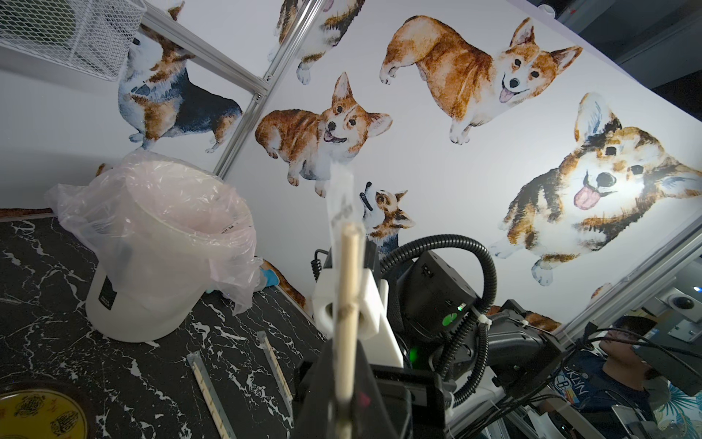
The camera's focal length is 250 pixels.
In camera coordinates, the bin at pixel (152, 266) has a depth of 31.7 cm.
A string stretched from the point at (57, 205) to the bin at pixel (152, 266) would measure 12.2 cm.
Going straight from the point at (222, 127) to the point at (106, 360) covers 58.6 cm.
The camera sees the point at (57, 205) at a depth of 29.3 cm.
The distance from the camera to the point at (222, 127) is 74.1 cm.
